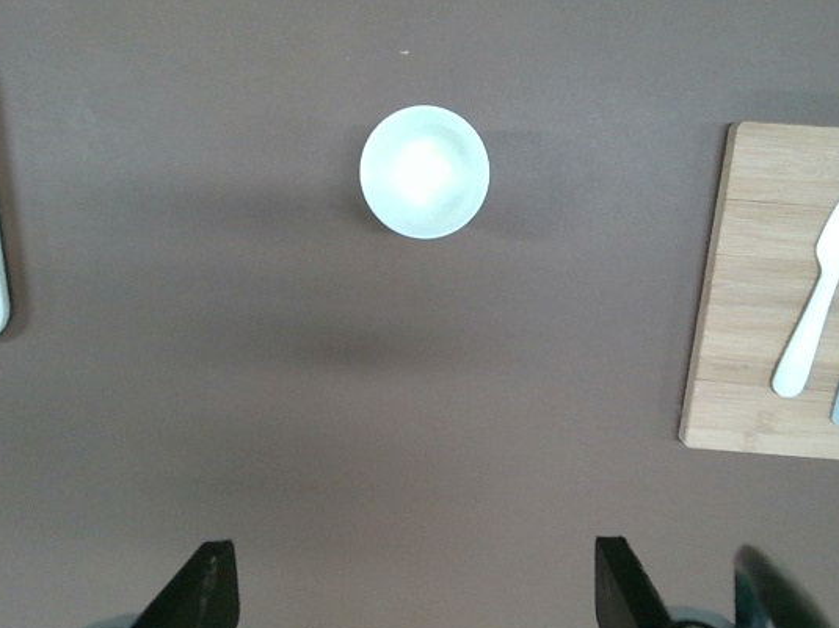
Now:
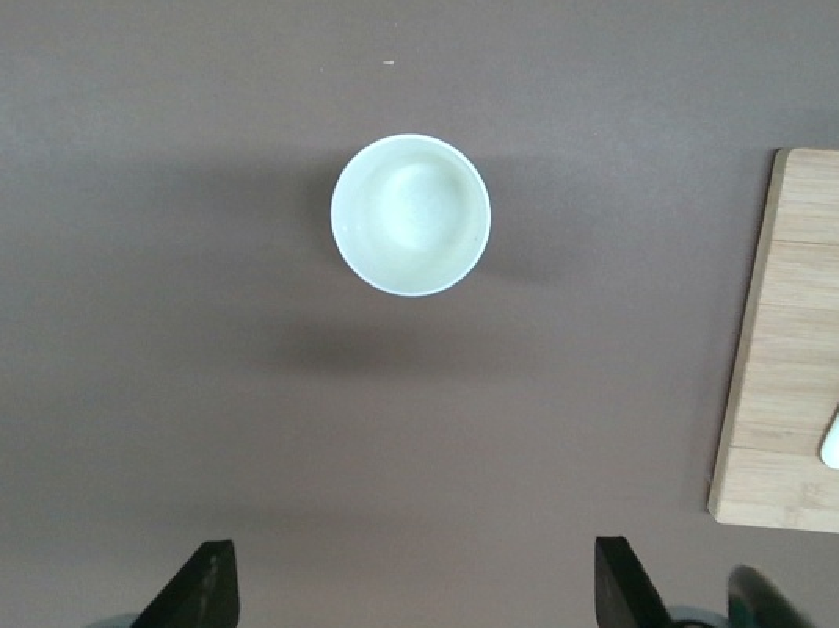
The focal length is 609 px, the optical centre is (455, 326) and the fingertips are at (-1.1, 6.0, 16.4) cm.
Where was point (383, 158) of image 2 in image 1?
[401, 129]
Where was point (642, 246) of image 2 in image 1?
[618, 206]
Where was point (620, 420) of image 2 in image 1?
[602, 358]
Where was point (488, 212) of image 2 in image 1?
[487, 175]
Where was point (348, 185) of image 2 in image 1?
[373, 151]
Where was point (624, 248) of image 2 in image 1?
[603, 208]
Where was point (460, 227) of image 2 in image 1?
[463, 186]
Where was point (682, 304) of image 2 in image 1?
[653, 256]
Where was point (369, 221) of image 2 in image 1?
[389, 182]
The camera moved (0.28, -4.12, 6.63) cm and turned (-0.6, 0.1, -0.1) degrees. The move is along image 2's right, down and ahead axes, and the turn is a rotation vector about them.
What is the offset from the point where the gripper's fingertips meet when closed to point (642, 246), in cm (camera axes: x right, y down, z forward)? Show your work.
In image 1: (618, 206)
Lens distortion: small
With the camera's turn undone = (618, 206) rotated by (0.6, -0.1, 0.1) degrees = (617, 200)
Disparity in y = 200 - 246 = -46 px
Pixels from centre = 200 - 326 = -126 px
Depth = (focal length × move down - pixels from centre × move ahead) / disparity = (609 × (-4.12) - (-126) × 6.63) / (-46) = (-2509.08 - (-835.38)) / (-46) = -1673.7 / (-46) = 36.4 cm
Right of the camera = (x - centre x) × depth / focal length = (642 - 455) × 36.4 / 609 = 11.2 cm
Down from the camera = (y - centre y) × depth / focal length = (246 - 326) × 36.4 / 609 = -4.8 cm
From the fingertips = (right, down, depth) - fingertips = (11.2, -4.8, 36.4) - (-1.1, 6.0, 16.4) = (12.3, -10.8, 20.0) cm
Would closing now pinch that exact spot? no
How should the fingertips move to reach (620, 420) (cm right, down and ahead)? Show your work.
In image 1: (602, 358)
Lens distortion: small
With the camera's turn undone = (602, 358) rotated by (0.6, -0.1, 0.1) degrees = (601, 352)
Disparity in y = 352 - 420 = -68 px
Pixels from centre = 352 - 326 = 26 px
Depth = (focal length × move down - pixels from centre × move ahead) / disparity = (609 × (-4.12) - 26 × 6.63) / (-68) = (-2509.08 - 172.38) / (-68) = -2681.46 / (-68) = 39.4 cm
Right of the camera = (x - centre x) × depth / focal length = (620 - 455) × 39.4 / 609 = 10.7 cm
Down from the camera = (y - centre y) × depth / focal length = (420 - 326) × 39.4 / 609 = 6.1 cm
From the fingertips = (right, down, depth) - fingertips = (10.7, 6.1, 39.4) - (-1.1, 6.0, 16.4) = (11.8, 0.1, 23.0) cm
Would closing now pinch that exact spot? no
